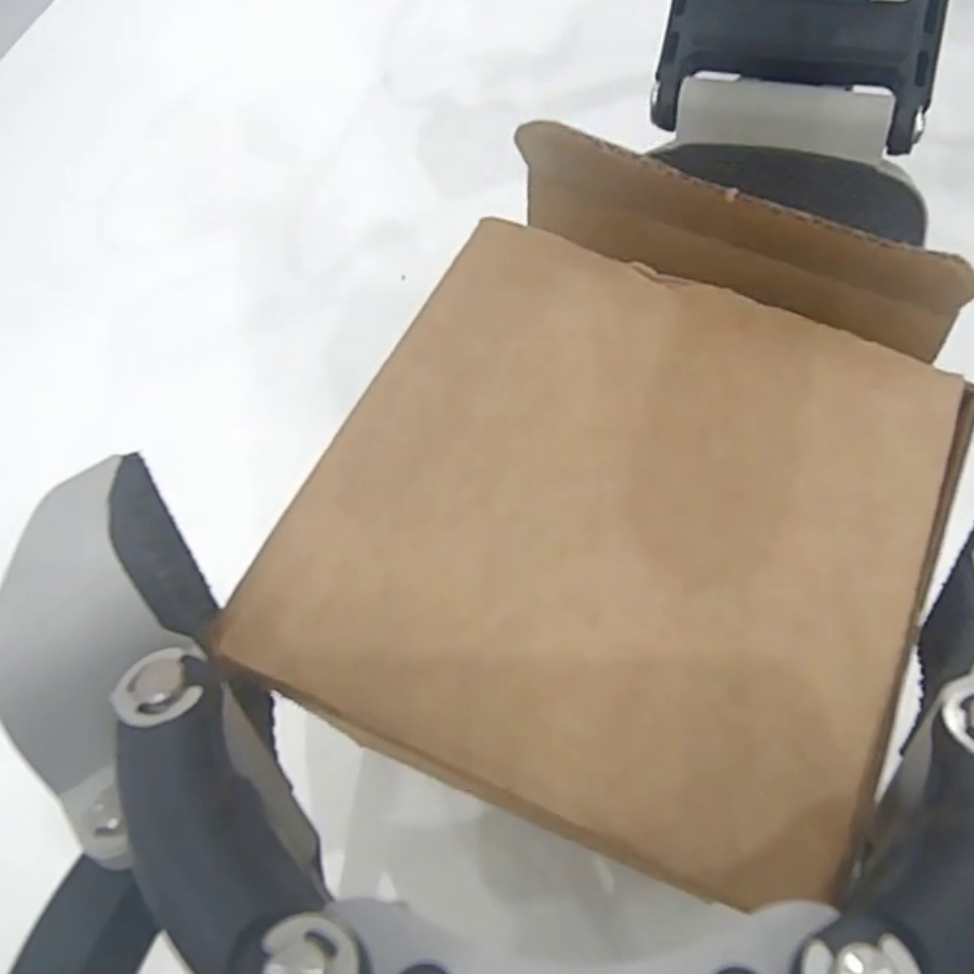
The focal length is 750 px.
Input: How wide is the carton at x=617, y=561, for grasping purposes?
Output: The carton at x=617, y=561 is approximately 8.0 cm in width.
